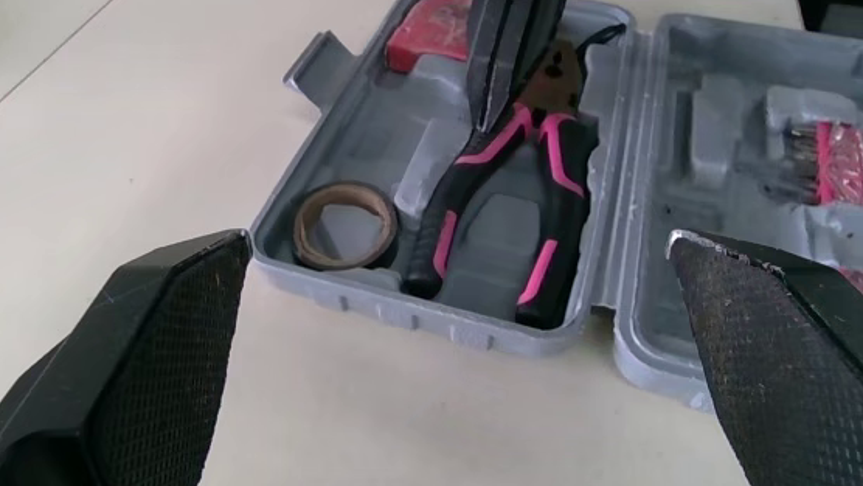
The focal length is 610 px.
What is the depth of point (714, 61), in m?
0.291
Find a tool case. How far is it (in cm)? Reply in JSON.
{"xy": [674, 95], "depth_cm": 26.6}
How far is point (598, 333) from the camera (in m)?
0.206
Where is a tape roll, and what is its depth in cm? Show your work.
Location: (363, 196)
Edges: (294, 225), (398, 225)
Apparent size = 398 - 294 = 104 px
Physical size ≈ 3.9 cm
Distance from the camera = focal length · physical size / apparent size = 610 · 3.9 / 104 = 22.9 cm
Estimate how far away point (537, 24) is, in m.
0.228
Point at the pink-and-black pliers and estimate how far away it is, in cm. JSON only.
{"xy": [544, 109], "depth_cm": 26.3}
